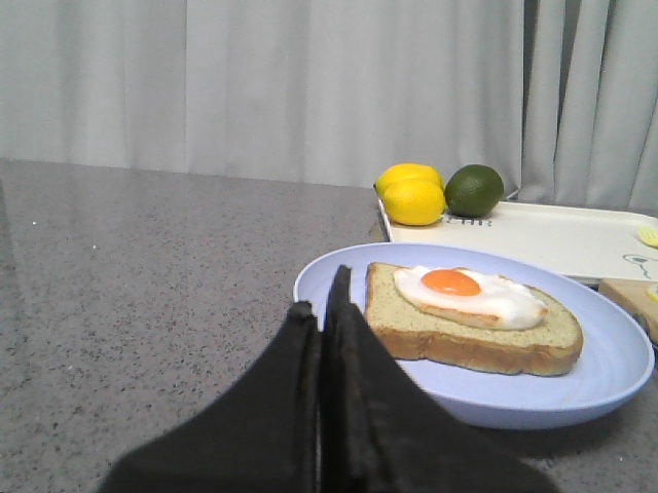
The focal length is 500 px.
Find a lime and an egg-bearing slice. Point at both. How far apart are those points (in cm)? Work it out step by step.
Lime: pixel (474, 190), depth ≈ 63.1 cm
Egg-bearing slice: pixel (467, 297), depth ≈ 33.4 cm
Gap in the image plane ≈ 12.7 cm
Depth gap = 63.1 - 33.4 = 29.7 cm
Total distance = sqrt(gap in the image plane^2 + depth gap^2) = sqrt(12.7^2 + 29.7^2) = 32.3 cm
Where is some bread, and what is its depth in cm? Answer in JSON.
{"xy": [545, 349], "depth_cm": 30.2}
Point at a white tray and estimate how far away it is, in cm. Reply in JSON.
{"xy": [588, 245], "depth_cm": 58.5}
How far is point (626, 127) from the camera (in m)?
0.770
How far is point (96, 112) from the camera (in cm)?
76.3
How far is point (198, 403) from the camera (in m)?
0.264
